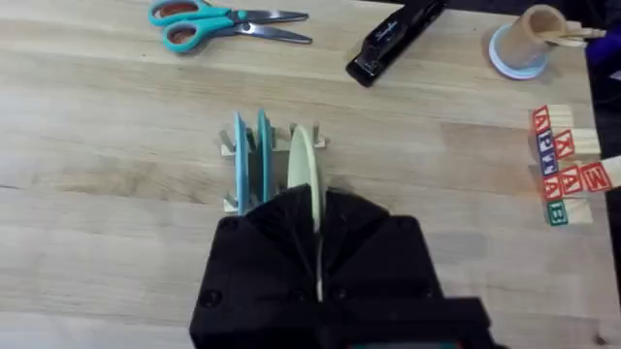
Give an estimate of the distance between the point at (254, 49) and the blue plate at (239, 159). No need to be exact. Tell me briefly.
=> Best guess: 23 cm.
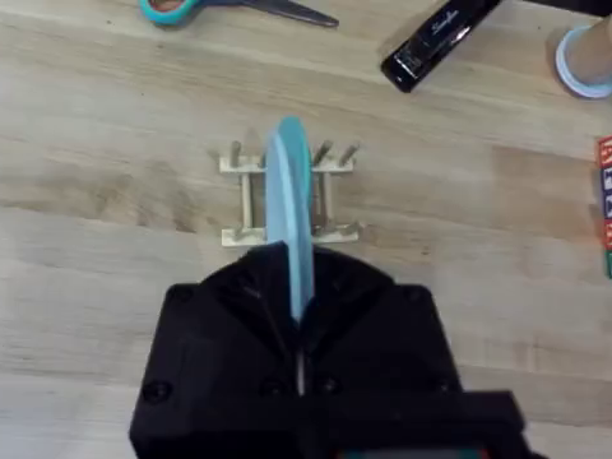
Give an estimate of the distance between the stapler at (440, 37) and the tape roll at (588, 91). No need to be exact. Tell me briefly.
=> Best guess: 20 cm.
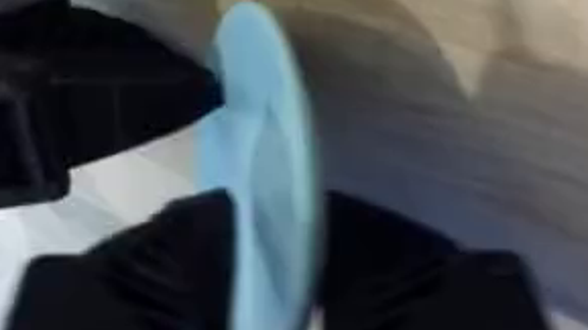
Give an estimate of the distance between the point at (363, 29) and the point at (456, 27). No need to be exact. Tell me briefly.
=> Best guess: 3 cm.
